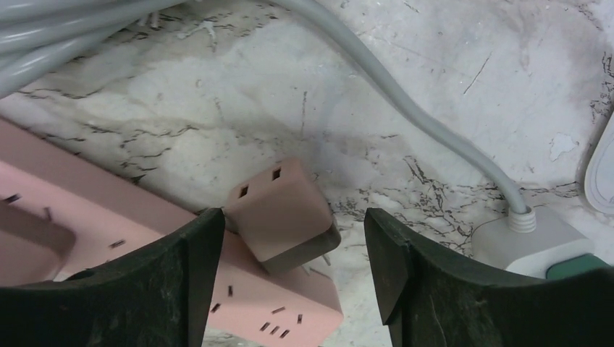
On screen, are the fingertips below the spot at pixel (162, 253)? no
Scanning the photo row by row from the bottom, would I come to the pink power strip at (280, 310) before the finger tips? yes
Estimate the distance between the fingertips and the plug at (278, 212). 12 mm
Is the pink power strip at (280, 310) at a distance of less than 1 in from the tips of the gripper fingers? no
